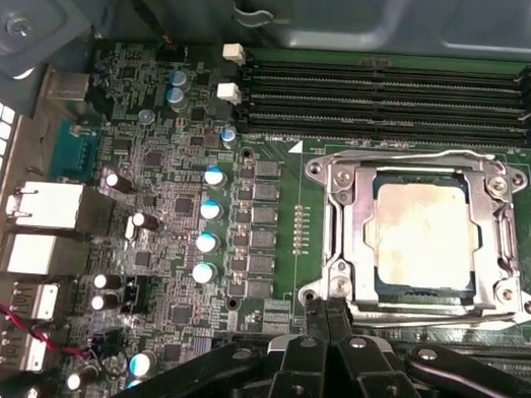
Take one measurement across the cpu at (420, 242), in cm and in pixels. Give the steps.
Real size ≈ 4.4 cm
Endpoints: (417, 288), (425, 183)
Size in the image = √((425 - 417)² + (288 - 183)²) = 105 px
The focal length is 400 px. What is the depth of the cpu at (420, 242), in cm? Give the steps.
Distance = focal length · real size / size in the image = 400 · 4.4 / 105 = 16.8 cm
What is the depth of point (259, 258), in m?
0.167
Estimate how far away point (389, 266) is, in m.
0.167
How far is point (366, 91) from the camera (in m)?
0.192
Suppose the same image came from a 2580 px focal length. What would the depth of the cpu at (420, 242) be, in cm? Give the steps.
Distance = focal length · real size / size in the image = 2580 · 4.4 / 105 = 108.1 cm
